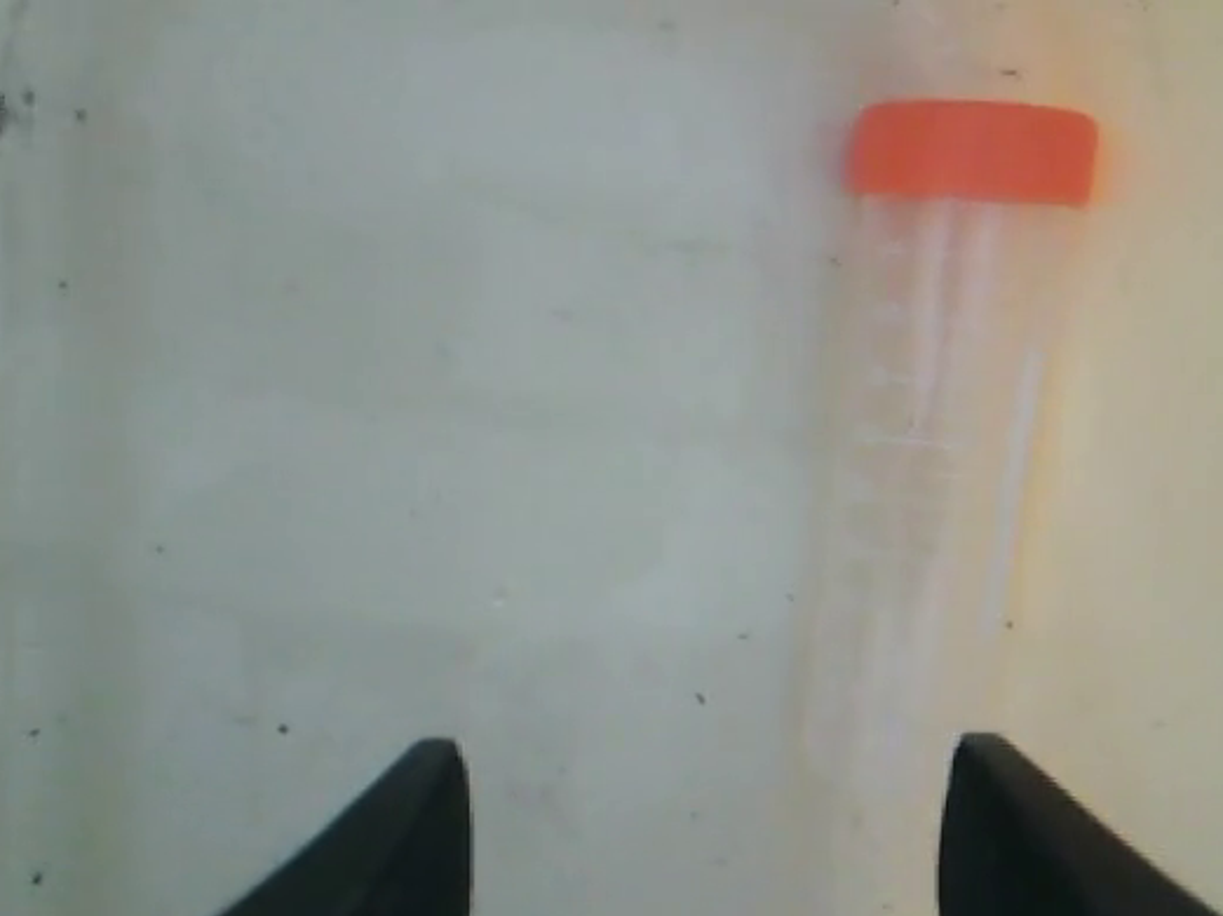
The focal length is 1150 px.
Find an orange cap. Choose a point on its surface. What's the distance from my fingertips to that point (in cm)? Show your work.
Where the fingertips would meet: at (708, 823), depth ~ 12.0 cm
Orange cap: at (919, 151), depth ~ 16.3 cm
Forward = object depth - fingertip depth = 16.3 - 12.0 = 4.3 cm
Right of the fingertips ~ 2.9 cm
Down from the fingertips ~ -8.3 cm
Distance = sqrt(forward**2 + right**2 + down**2) = sqrt(4.3**2 + 2.9**2 + (-8.3)**2) = 9.8 cm
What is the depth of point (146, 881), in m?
0.170
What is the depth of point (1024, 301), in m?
0.180
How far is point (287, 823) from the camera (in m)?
0.174
